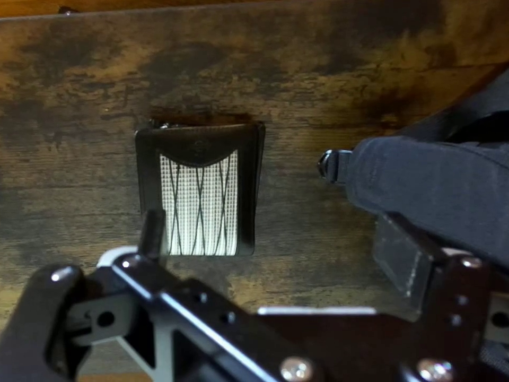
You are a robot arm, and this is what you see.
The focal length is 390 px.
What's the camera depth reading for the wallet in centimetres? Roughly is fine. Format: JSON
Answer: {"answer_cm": 30}
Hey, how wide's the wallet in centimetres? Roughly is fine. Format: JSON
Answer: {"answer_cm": 9}
